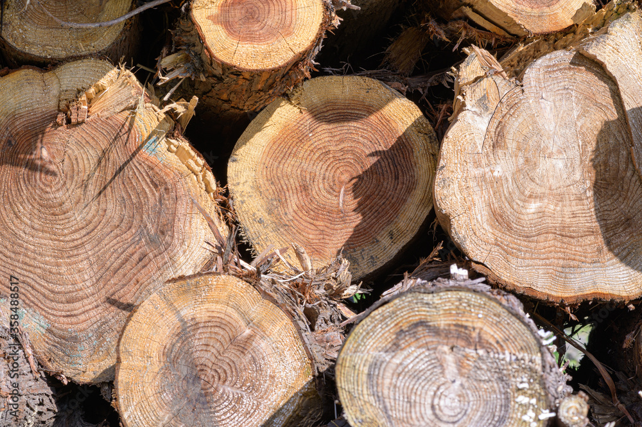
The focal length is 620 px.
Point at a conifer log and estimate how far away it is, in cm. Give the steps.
Location: (336, 173)
Edges: (232, 192), (436, 151)
Apparent size = sqrt((436 - 232)**2 + (192 - 151)**2) = 208 px
Real size ~ 30.0 cm
Depth = focal length * real size / apparent size = 620 * 30.0 / 208 = 89.4 cm
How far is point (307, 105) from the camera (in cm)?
91.4
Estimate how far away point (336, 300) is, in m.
0.840
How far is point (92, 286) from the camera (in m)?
0.780
